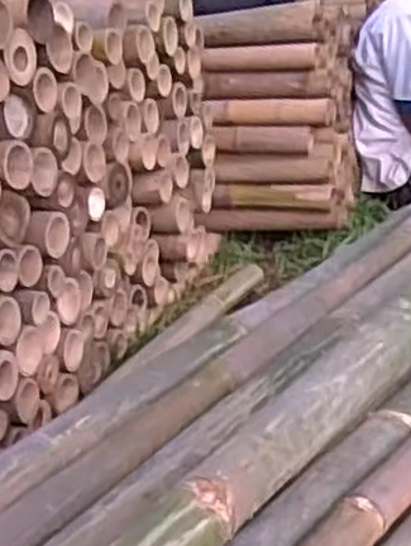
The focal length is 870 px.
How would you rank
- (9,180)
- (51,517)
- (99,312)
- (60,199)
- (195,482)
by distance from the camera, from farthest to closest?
(99,312) > (60,199) > (9,180) > (51,517) > (195,482)

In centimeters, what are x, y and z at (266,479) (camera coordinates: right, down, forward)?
(5.7, 19.8, 84.7)

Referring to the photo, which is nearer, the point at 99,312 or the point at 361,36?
the point at 99,312

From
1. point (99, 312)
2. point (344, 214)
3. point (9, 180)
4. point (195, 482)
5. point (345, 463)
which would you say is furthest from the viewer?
point (344, 214)

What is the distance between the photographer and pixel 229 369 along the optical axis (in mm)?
1208

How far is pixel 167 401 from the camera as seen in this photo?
3.703 ft

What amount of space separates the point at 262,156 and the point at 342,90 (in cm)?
27.9

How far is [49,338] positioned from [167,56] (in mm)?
806

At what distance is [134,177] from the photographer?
6.313 ft

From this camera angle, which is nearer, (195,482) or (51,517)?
(195,482)

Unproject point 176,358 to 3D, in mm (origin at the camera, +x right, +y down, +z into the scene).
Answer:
(-42, 121, 1243)

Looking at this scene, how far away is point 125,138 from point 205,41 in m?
0.560

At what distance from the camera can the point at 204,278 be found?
7.654ft

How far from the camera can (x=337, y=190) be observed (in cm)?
241.4

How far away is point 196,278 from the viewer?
90.94 inches

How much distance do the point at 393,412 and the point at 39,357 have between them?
0.632 metres

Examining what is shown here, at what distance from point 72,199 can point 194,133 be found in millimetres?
683

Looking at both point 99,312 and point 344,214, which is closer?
point 99,312

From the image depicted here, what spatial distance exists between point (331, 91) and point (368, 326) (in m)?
1.289

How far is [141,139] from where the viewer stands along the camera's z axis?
192.9cm

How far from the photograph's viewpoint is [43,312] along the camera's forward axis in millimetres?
1480

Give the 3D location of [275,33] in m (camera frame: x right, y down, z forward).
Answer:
(0.170, -0.602, 2.250)

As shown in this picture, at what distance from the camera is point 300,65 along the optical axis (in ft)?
7.345
